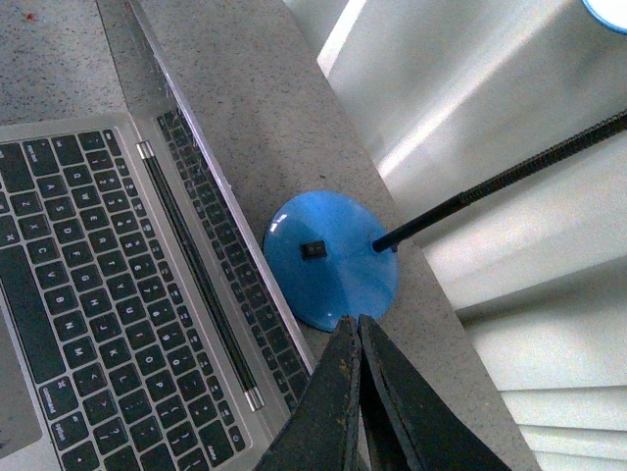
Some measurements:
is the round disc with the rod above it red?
no, the round disc is blue, not red.

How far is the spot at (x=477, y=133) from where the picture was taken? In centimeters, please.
34.9

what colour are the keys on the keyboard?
the keys are black.

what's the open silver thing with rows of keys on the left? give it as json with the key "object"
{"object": "laptop"}

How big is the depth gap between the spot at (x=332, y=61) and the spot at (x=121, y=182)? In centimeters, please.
14.8

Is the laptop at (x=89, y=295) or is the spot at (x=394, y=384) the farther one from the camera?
laptop at (x=89, y=295)

